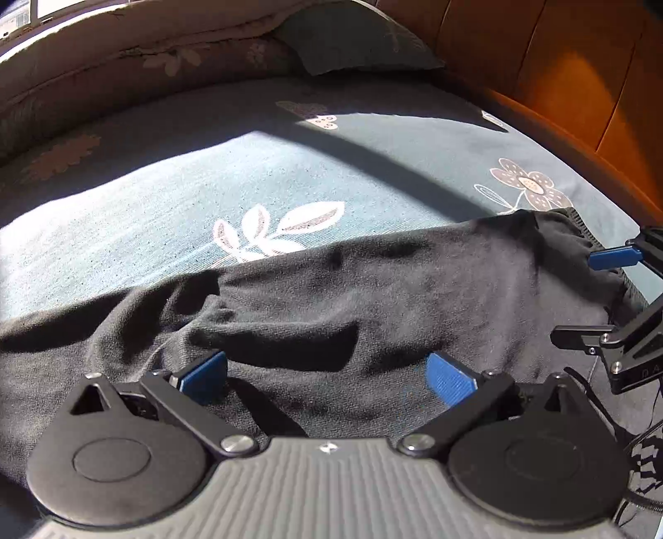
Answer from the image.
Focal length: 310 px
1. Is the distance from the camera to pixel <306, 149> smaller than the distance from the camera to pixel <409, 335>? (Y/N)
N
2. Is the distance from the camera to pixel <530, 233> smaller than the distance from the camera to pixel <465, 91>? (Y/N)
Y
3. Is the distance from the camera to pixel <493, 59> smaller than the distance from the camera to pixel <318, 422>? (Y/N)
N
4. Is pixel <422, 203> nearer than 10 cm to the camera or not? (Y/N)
N
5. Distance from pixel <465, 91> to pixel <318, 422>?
approx 75.6 cm
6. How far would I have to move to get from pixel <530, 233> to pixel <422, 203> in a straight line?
That's roughly 12.0 cm.
